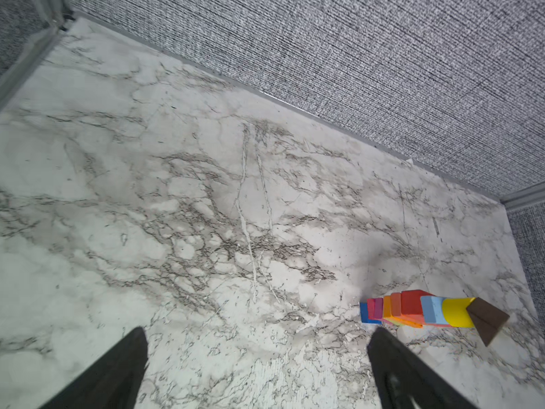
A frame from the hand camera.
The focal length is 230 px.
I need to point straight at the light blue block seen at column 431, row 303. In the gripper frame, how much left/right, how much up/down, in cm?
Right: 21.2 cm, then down: 13.1 cm
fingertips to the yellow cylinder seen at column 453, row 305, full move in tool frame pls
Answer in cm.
Right: 22.9 cm, then down: 12.4 cm, then forward: 12.6 cm
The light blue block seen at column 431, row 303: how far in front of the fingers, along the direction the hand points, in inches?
5.4 in
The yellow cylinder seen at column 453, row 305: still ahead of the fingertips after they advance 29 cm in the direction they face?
No
